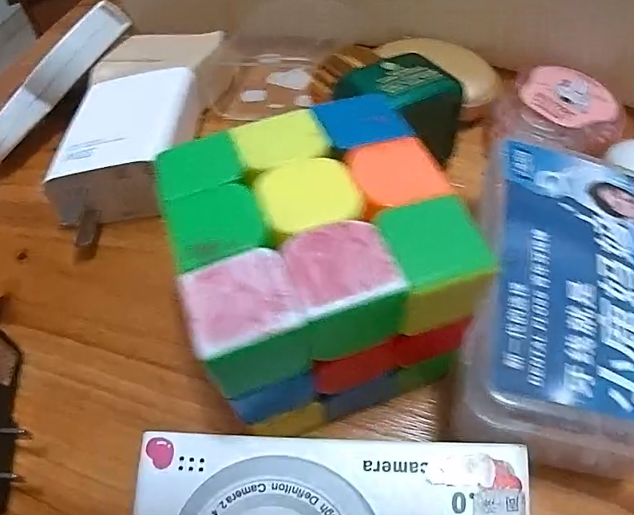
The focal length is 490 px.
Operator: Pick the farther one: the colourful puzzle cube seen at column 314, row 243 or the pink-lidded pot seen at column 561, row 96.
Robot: The pink-lidded pot
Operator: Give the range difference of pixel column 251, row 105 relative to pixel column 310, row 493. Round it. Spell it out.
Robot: Eleven centimetres
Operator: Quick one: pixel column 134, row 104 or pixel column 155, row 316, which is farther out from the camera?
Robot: Pixel column 134, row 104
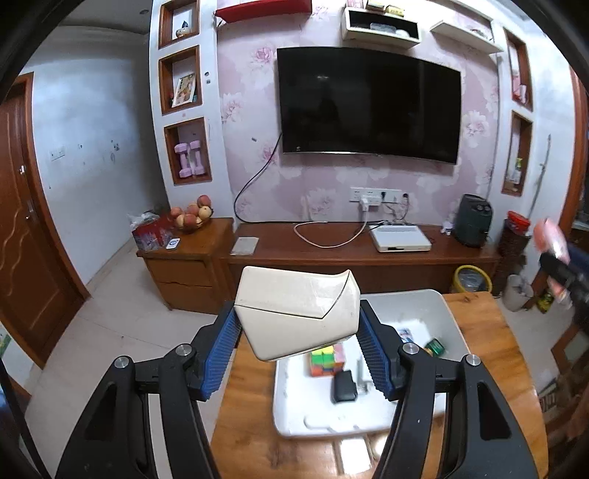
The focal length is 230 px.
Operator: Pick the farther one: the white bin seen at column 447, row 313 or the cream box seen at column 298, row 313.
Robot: The white bin
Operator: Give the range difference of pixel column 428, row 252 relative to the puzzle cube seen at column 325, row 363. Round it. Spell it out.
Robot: Seventy-eight centimetres
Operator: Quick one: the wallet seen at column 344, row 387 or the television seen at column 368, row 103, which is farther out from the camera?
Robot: The television
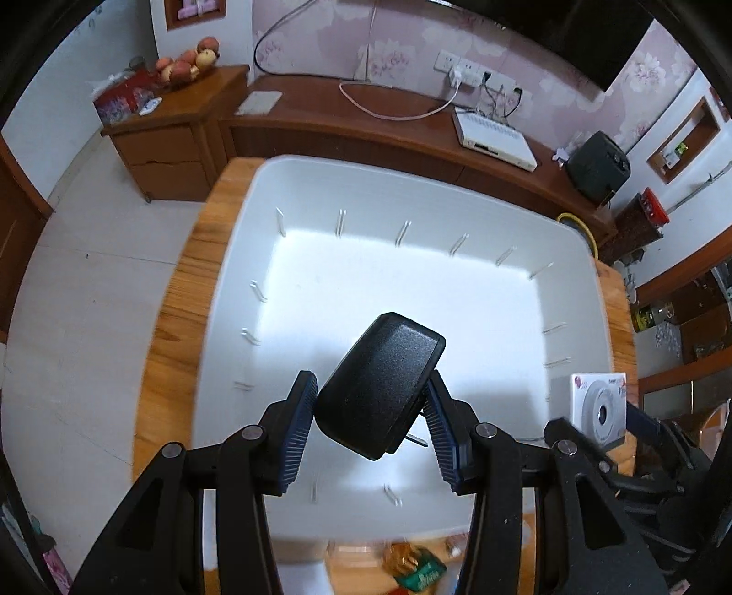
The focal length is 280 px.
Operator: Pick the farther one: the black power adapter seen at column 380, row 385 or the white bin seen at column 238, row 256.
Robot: The white bin
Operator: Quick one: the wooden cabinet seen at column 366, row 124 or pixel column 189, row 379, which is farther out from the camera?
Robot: The wooden cabinet seen at column 366, row 124
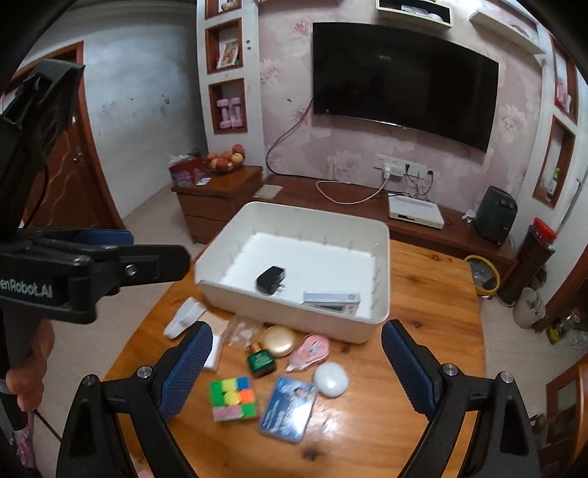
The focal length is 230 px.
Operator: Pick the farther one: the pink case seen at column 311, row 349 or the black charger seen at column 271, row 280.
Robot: The black charger
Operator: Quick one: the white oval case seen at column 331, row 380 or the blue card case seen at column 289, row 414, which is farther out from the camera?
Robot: The white oval case
